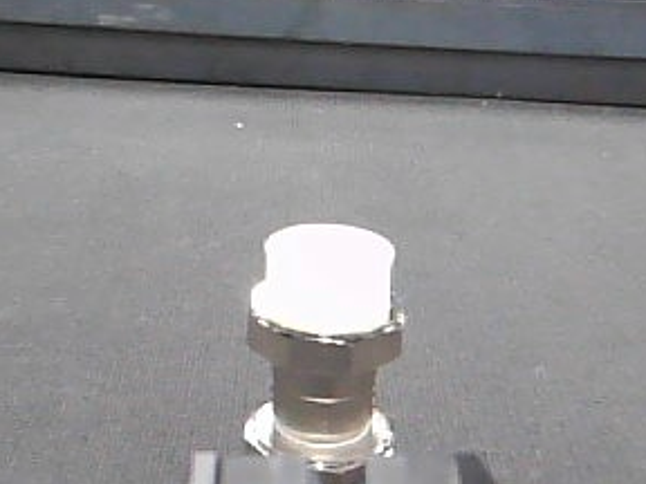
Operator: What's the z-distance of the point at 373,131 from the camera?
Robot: 80.6 centimeters
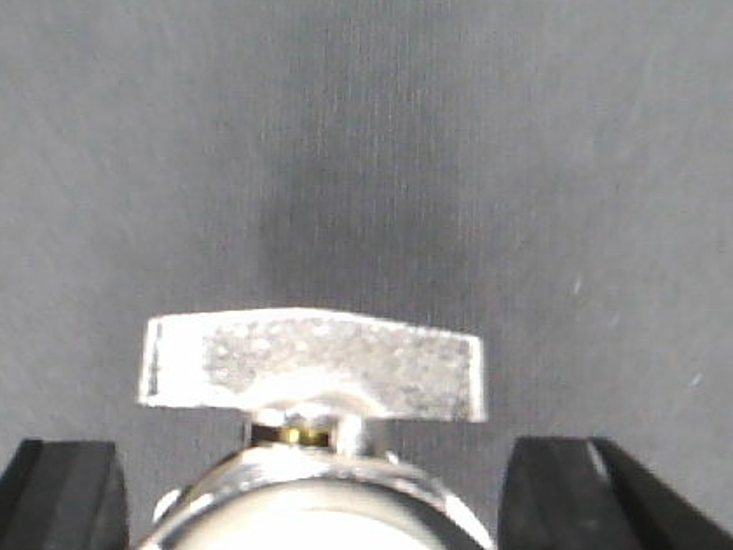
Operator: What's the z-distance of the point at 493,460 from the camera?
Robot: 27.3 centimeters
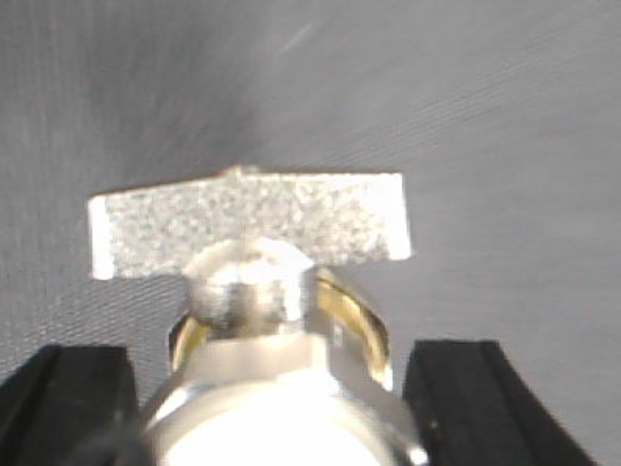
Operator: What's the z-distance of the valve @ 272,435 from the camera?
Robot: 9.8 centimeters
